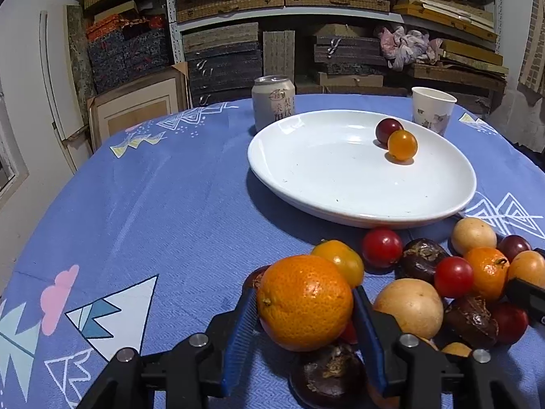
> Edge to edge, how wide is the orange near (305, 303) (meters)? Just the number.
0.043
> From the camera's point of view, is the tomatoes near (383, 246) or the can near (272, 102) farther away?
can
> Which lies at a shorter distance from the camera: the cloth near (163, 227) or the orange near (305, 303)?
orange
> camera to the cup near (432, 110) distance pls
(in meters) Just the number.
0.302
